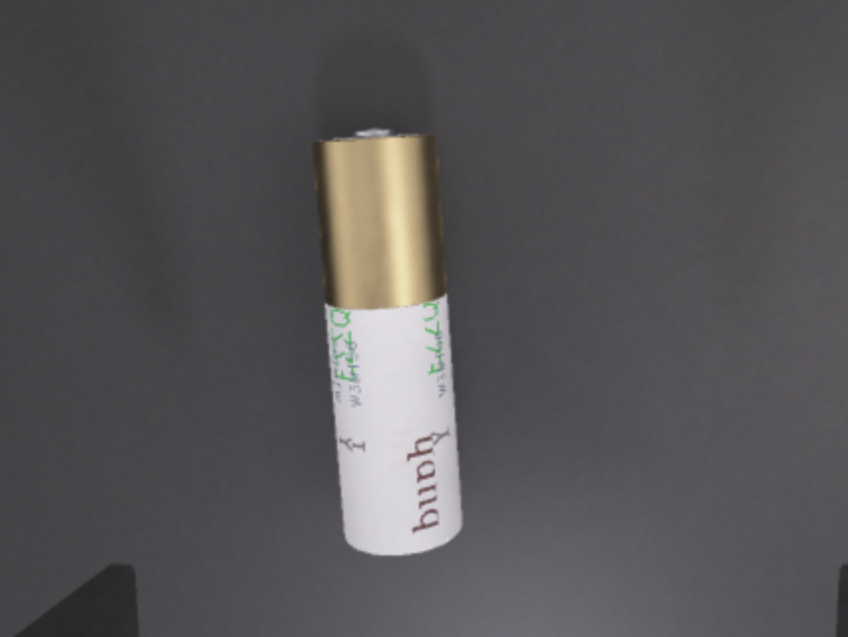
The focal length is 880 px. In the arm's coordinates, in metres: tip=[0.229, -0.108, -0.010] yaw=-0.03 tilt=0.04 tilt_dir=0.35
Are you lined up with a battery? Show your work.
Battery: at (388, 340)
Where the gripper would land: (480, 491)
Gap right in the picture ~ -0.015 m
Gap up in the picture ~ 0.035 m
Picture right, in the arm's axes = (cos(yaw), sin(yaw)) = (cos(-0.03), sin(-0.03)) = (1.000, -0.030)
Picture up, in the arm's axes = (-sin(yaw), cos(yaw)) = (0.030, 1.000)
Move = gap right * picture right + gap up * picture up = -0.015 * (1.000, -0.030) + 0.035 * (0.030, 1.000) = (-0.014, 0.035) m
Goal = tip + move = (0.229, -0.108) + (-0.014, 0.035) = (0.215, -0.073) m
Distance to move = sqrt((-0.014)**2 + 0.035**2) = 0.038 m
Lined up (within 0.02 m)? 0.038 >= 0.02, so no
